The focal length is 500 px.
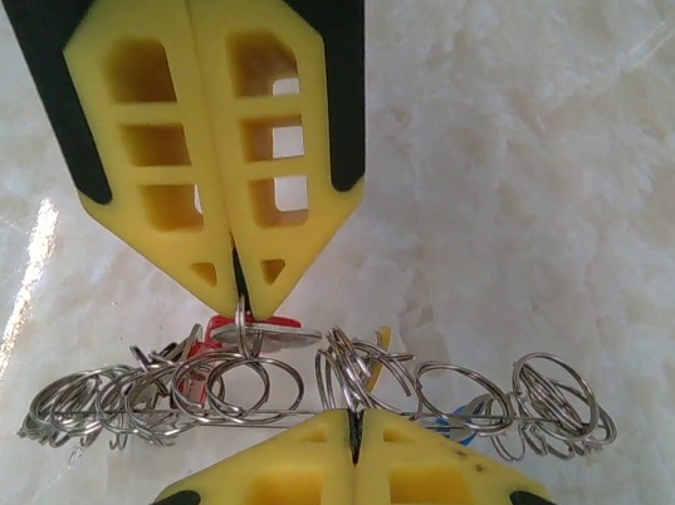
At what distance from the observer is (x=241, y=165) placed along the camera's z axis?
3.31 inches

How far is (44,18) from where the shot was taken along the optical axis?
2.81 inches

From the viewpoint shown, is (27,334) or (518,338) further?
(518,338)

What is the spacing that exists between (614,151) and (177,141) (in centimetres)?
35.3

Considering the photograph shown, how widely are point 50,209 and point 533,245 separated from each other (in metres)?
0.270

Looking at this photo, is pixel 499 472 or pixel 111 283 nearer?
pixel 499 472

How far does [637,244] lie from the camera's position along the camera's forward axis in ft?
1.062

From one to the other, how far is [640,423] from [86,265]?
30.9 centimetres

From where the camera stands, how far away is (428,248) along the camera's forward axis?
28.6 centimetres

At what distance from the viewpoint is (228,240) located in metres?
0.092

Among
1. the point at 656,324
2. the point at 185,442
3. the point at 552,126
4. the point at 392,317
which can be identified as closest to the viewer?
the point at 185,442

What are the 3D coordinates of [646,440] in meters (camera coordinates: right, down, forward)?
(0.175, 0.106, 0.270)

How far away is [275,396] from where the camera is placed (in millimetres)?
235

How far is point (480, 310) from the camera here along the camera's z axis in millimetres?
278

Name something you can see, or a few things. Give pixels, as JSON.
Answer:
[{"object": "red key", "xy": [219, 322]}, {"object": "yellow key", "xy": [382, 343]}, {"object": "blue key", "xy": [466, 439]}]

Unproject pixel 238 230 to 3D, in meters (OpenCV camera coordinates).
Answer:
(-0.018, -0.004, 0.091)

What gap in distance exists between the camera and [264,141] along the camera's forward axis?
3.53 inches

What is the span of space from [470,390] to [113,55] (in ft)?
0.769
